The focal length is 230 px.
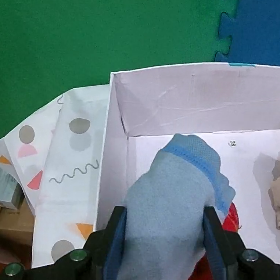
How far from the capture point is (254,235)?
216 mm

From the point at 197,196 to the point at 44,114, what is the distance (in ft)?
1.069

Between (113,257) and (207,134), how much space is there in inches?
9.76

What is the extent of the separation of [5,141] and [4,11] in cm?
22.8

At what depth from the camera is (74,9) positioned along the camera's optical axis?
0.301 meters

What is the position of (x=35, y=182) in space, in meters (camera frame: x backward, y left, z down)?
(-0.353, 0.180, 0.071)

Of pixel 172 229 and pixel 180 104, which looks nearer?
pixel 172 229

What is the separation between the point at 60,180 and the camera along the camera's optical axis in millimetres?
278

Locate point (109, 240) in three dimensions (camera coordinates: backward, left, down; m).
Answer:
(-0.085, 0.013, 0.041)

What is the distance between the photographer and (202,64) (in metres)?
0.219

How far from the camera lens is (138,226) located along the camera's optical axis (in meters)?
0.103

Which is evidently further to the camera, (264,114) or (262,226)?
(264,114)

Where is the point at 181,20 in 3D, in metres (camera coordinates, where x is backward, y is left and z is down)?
(-0.314, -0.061, -0.188)

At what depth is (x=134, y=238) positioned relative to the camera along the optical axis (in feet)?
0.333

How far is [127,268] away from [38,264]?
183 millimetres

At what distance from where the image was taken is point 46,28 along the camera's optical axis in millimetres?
323

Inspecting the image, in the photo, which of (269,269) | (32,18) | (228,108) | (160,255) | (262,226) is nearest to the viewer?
(269,269)

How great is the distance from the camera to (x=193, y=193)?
0.104 m

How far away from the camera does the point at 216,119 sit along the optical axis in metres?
0.282

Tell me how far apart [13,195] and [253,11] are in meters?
0.648

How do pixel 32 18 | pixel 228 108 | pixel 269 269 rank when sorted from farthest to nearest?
pixel 32 18 > pixel 228 108 > pixel 269 269

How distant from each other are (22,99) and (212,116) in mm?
379

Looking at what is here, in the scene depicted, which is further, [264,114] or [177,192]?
[264,114]
